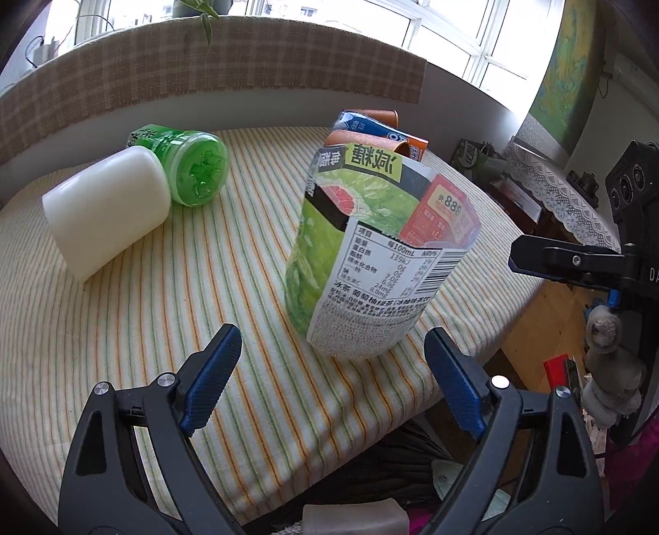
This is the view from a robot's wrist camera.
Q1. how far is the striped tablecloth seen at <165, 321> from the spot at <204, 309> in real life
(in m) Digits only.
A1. 0.027

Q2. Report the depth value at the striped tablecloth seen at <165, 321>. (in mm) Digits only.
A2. 127

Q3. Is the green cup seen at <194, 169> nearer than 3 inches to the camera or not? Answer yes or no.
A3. no

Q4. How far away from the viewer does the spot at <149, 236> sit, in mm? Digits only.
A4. 165

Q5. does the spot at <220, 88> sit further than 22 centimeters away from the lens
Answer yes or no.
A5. yes

